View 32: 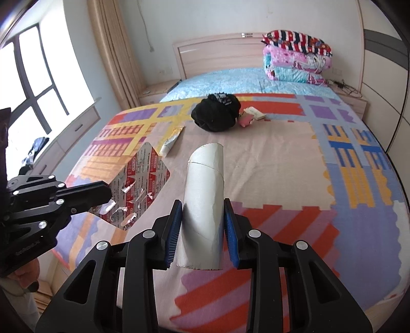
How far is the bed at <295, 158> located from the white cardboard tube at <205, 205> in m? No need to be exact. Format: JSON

{"value_m": 0.19}

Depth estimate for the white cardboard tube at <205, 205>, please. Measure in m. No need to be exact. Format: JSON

{"value_m": 0.10}

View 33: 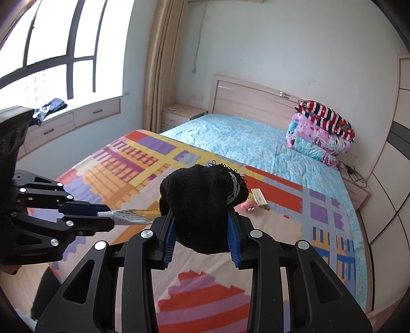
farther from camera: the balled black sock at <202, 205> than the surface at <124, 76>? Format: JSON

{"value": false}

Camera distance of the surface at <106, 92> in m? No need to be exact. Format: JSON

{"value_m": 1.52}

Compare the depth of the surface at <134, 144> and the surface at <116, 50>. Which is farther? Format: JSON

{"value": "surface at <116, 50>"}

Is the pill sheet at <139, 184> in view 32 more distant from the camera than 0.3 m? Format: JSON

{"value": false}

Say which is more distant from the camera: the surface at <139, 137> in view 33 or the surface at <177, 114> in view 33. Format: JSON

{"value": "surface at <177, 114> in view 33"}

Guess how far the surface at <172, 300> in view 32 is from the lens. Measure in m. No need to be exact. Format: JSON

{"value_m": 0.13}

